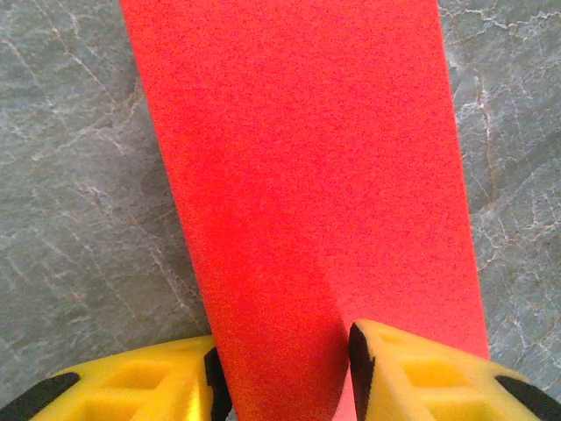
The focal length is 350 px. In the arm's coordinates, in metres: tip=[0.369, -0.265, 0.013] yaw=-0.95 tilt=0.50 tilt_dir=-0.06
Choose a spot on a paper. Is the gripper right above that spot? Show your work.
Paper: pixel (307, 132)
Where the gripper would land: (280, 339)
Error right in the image ≈ 0.006 m
Error up in the image ≈ 0.055 m
Image right, in the arm's axes = (cos(yaw), sin(yaw)) = (cos(-0.95), sin(-0.95)) = (0.582, -0.813)
Image up, in the arm's axes = (-sin(yaw), cos(yaw)) = (0.813, 0.582)
Move = error right × image right + error up × image up = 0.006 × (0.582, -0.813) + 0.055 × (0.813, 0.582) = (0.048, 0.027) m
Goal = tip + move = (0.369, -0.265) + (0.048, 0.027) = (0.417, -0.238) m
Distance to move = √(0.048² + 0.027²) = 0.055 m
Lined up (within 0.02 m)? 0.055 ≥ 0.02, so no
